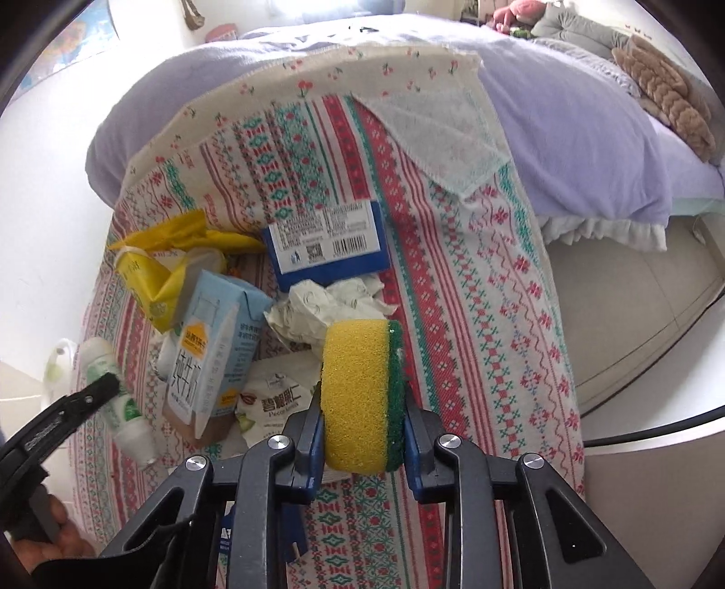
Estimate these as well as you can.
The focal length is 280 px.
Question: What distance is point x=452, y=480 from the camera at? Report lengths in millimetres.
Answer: 64 millimetres

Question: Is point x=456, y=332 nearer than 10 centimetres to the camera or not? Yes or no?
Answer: no

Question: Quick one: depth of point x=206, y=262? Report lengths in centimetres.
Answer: 18.3 centimetres

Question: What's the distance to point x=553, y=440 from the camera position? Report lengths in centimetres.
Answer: 15.7 centimetres

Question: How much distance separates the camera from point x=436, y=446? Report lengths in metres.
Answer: 0.073 metres

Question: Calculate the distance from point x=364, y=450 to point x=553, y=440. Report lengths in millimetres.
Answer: 164 millimetres

